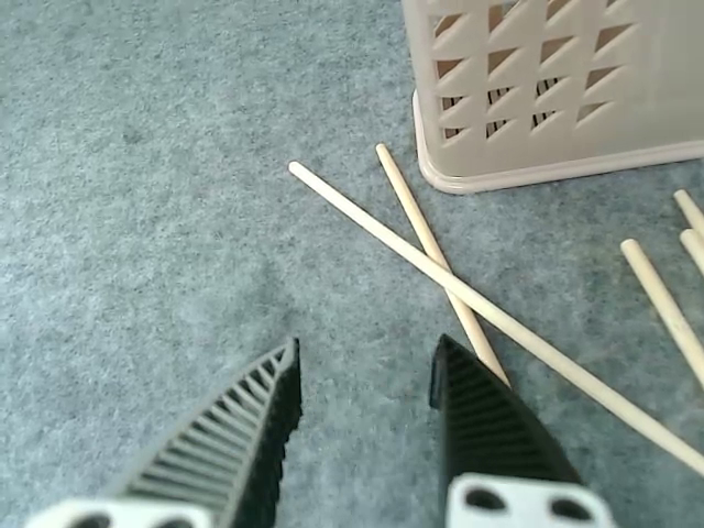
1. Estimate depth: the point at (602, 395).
15.5 cm
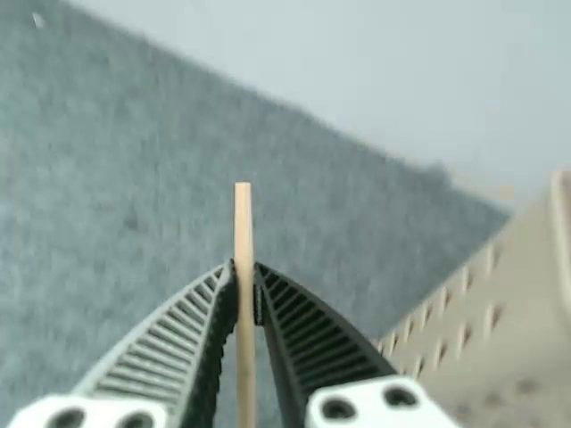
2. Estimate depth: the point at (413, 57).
32.5 cm
